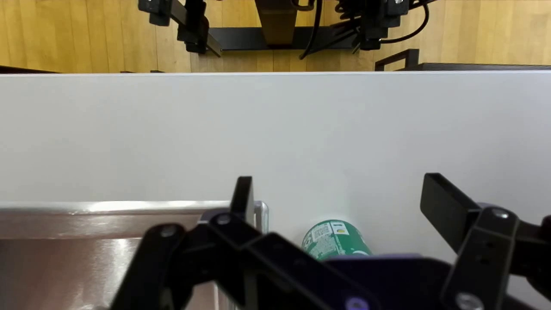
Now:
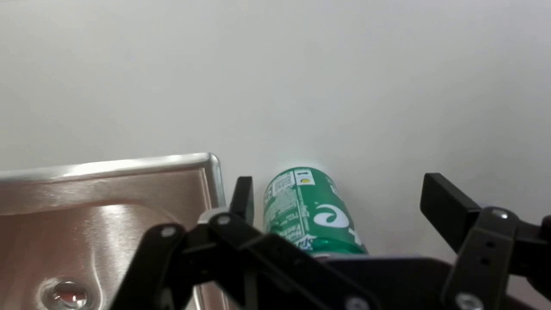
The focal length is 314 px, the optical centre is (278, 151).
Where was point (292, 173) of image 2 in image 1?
[329, 224]
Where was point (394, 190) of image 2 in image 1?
[413, 246]
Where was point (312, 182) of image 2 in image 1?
[347, 233]
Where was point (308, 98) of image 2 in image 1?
[345, 164]
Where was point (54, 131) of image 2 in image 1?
[142, 173]
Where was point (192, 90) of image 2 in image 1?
[255, 150]
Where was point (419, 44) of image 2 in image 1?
[435, 129]
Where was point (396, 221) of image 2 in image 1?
hidden
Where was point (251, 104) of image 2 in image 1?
[299, 164]
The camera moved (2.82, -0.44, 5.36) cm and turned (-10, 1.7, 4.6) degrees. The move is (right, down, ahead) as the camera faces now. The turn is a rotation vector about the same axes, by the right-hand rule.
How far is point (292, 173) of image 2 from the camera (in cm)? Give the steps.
Match in image 1: (329, 224)
Lens distortion: small
Without the rotation = (329, 224) rotated by (10, -1.7, -4.6) degrees = (322, 164)
Shift in x = 322 − 292 = 30 px
Pixels from centre = 322 − 278 = 44 px
Depth = (focal length × move right − pixels from centre × move ahead) ÷ shift = (314 × 2.82 − 44 × 5.36) ÷ 30 = (885.48 − 235.84) ÷ 30 = 649.64 ÷ 30 = 21.7 cm
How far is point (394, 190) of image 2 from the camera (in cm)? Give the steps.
Match in image 1: (413, 246)
Lens distortion: small
Without the rotation = (413, 246) rotated by (10, -1.7, -4.6) degrees = (403, 178)
Shift in y = 178 − 190 = -12 px
Pixels from centre = 178 − 151 = 27 px
Depth = (focal length × move down − pixels from centre × move ahead) ÷ shift = (314 × (-0.44) − 27 × 5.36) ÷ (-12) = (-138.16 − 144.72) ÷ (-12) = -282.88 ÷ (-12) = 23.6 cm
